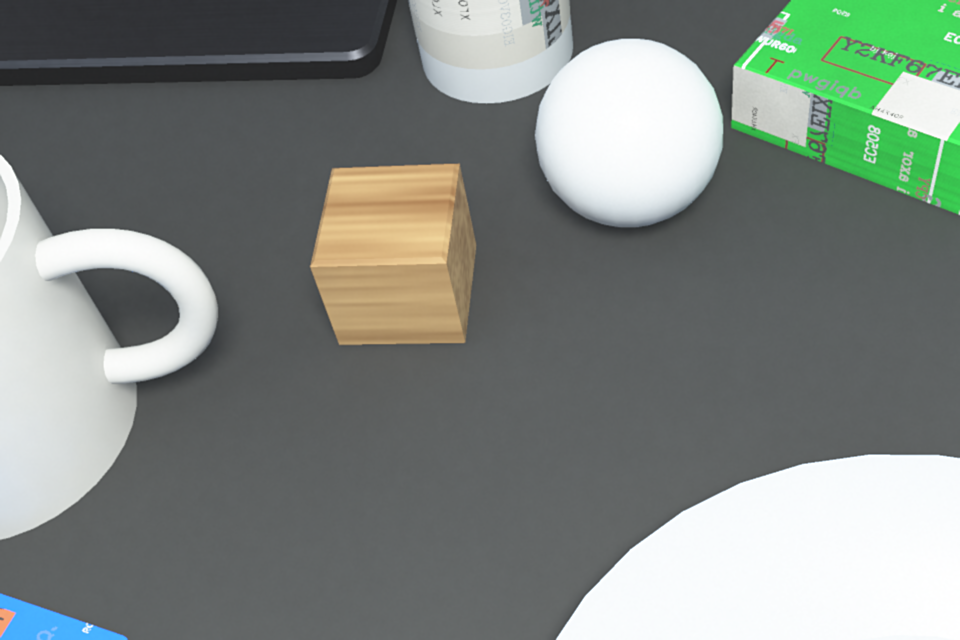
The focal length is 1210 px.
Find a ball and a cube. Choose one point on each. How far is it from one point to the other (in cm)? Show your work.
Ball: pixel (629, 133), depth ≈ 33.0 cm
Cube: pixel (396, 254), depth ≈ 32.6 cm
Difference in the image plane ≈ 7.2 cm
Depth difference = 33.0 − 32.6 = 0.4 cm
Straight-line distance = √(difference in the image plane² + depth difference²) = √(7.2² + 0.4²) = 7.2 cm
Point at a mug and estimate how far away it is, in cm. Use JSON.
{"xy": [75, 354], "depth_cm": 31.8}
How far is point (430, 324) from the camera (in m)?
0.34
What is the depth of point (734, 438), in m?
0.32
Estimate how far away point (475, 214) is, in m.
0.38
